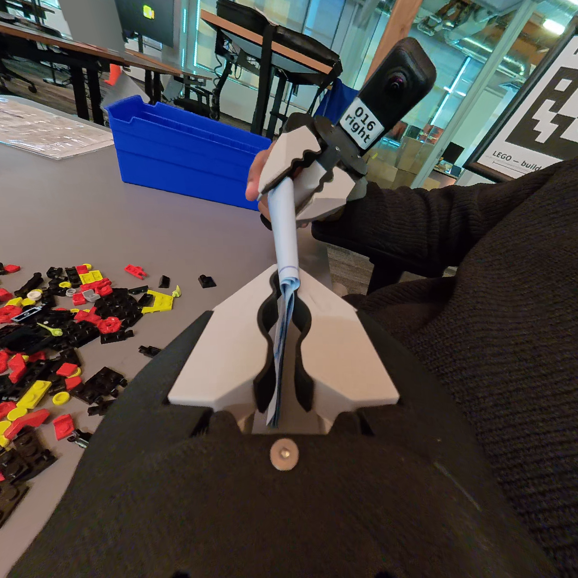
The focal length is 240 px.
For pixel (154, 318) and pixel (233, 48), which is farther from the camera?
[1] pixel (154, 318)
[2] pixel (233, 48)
2
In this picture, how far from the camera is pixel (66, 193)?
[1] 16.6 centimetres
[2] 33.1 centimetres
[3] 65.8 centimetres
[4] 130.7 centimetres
2
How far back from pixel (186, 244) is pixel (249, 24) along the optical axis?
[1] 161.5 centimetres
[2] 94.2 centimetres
2
